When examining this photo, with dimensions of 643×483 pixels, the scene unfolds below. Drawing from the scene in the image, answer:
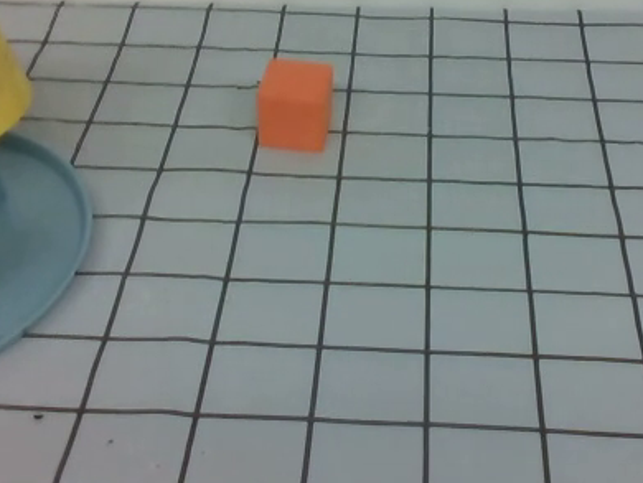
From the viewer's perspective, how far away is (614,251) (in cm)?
49.6

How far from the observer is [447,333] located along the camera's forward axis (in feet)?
1.50

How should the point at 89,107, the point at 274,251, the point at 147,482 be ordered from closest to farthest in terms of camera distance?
the point at 147,482 < the point at 274,251 < the point at 89,107

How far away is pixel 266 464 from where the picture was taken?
16.12 inches

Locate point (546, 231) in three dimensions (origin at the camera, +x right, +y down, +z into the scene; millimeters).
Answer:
(116, -5, 508)

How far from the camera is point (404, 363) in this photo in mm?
446

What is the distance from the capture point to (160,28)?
649mm

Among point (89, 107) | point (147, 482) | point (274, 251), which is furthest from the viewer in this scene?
point (89, 107)

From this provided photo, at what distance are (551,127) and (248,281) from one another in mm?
208

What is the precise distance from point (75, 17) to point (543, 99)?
0.31 meters

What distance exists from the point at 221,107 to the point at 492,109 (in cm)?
16.0

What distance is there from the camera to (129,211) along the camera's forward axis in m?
0.52

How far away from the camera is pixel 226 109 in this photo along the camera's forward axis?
0.59m

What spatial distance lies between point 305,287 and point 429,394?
0.09 m

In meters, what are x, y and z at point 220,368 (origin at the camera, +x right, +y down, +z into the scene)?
(-0.045, 0.056, 0.446)

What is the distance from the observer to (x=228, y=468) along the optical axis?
1.340ft

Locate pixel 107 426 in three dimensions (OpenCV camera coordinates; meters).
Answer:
(-0.089, 0.077, 0.424)

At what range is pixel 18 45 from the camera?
63.6 cm

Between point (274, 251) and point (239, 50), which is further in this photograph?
point (239, 50)

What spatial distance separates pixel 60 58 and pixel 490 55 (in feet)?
0.88

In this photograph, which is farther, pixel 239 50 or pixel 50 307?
pixel 239 50

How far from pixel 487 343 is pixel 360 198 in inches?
4.56

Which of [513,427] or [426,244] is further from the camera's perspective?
[426,244]
